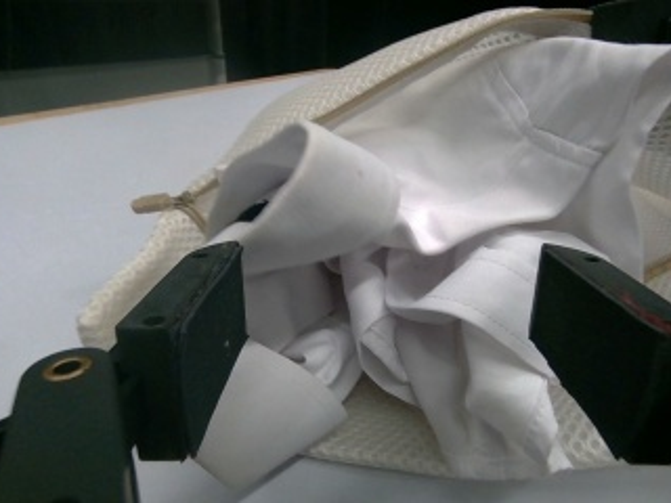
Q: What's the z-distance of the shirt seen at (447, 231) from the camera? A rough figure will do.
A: 14 centimetres
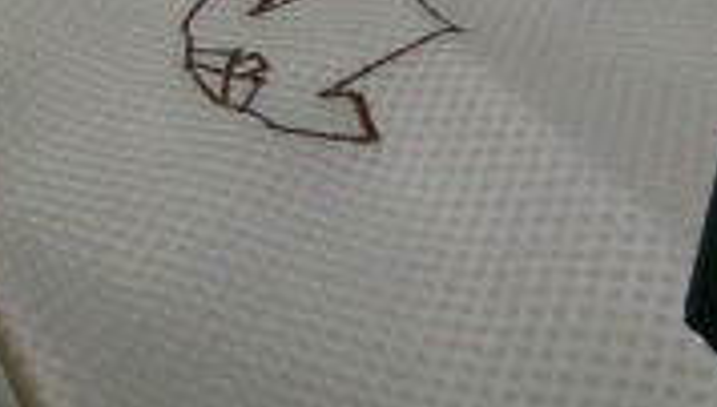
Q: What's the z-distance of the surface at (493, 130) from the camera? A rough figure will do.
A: 20 centimetres
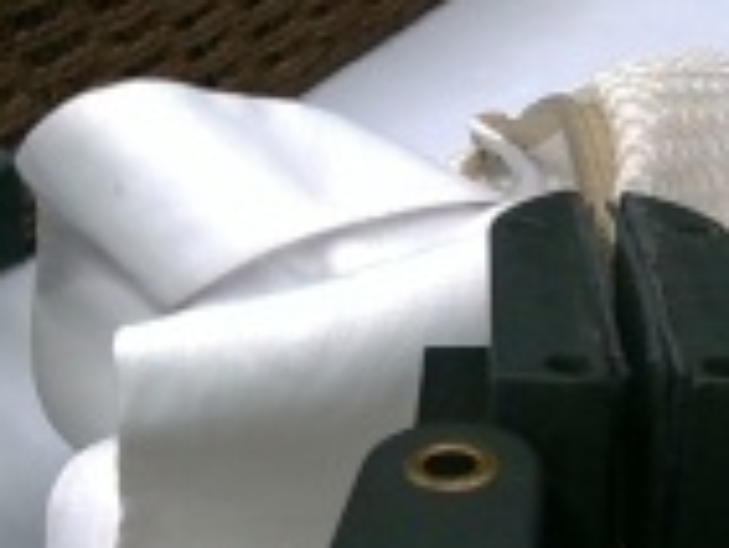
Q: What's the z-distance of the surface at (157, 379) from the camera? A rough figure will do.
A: 15 centimetres
